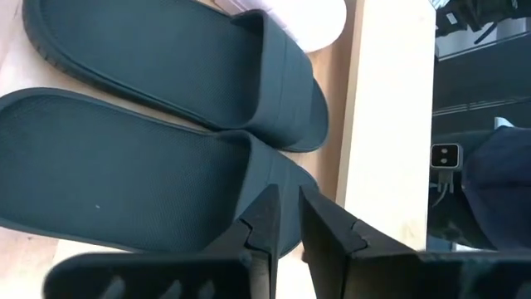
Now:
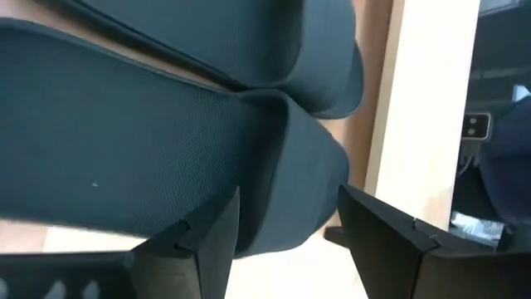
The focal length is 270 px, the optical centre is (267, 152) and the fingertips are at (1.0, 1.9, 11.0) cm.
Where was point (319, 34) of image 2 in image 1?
[277, 87]
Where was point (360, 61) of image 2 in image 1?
[325, 107]
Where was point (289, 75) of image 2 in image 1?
[252, 118]
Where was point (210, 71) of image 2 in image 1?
[193, 117]
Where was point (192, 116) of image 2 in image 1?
[176, 153]
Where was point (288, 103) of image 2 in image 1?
[251, 139]
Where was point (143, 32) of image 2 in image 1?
[138, 90]
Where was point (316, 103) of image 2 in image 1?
[281, 140]
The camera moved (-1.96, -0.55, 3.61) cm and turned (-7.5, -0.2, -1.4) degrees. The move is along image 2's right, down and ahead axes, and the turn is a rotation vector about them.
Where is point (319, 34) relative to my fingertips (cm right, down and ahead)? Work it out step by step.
Same point in image 1: (277, 87)
Lens distortion: small
With the camera's turn undone = (277, 87) rotated by (7.5, 0.2, 1.4) degrees = (280, 48)
Disparity in x = 280 - 319 = -39 px
Pixels from centre = 280 - 267 = 13 px
Depth = (focal length * move right - pixels from centre * move ahead) / disparity = (270 * (-1.96) - 13 * 3.61) / (-39) = (-529.2 - 46.93) / (-39) = -576.13 / (-39) = 14.8 cm
Right of the camera = (x - centre x) * depth / focal length = (319 - 267) * 14.8 / 270 = 2.9 cm
Down from the camera = (y - centre y) * depth / focal length = (34 - 152) * 14.8 / 270 = -6.5 cm
Offset = (right, down, depth) - fingertips = (2.9, -6.5, 14.8) - (1.0, 1.9, 11.0) = (1.9, -8.4, 3.8) cm
Between the fingers? no
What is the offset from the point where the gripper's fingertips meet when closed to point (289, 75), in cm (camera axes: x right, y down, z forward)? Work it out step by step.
Same point in image 1: (252, 118)
Lens distortion: small
With the camera's turn undone = (252, 118) rotated by (7.5, 0.2, 1.4) degrees = (254, 81)
Disparity in x = 254 - 289 = -35 px
Pixels from centre = 254 - 267 = -13 px
Depth = (focal length * move right - pixels from centre * move ahead) / disparity = (270 * (-1.96) - (-13) * 3.61) / (-35) = (-529.2 - (-46.93)) / (-35) = -482.27 / (-35) = 13.8 cm
Right of the camera = (x - centre x) * depth / focal length = (289 - 267) * 13.8 / 270 = 1.1 cm
Down from the camera = (y - centre y) * depth / focal length = (75 - 152) * 13.8 / 270 = -3.9 cm
Offset = (right, down, depth) - fingertips = (1.1, -3.9, 13.8) - (1.0, 1.9, 11.0) = (0.1, -5.8, 2.8) cm
Between the fingers? no
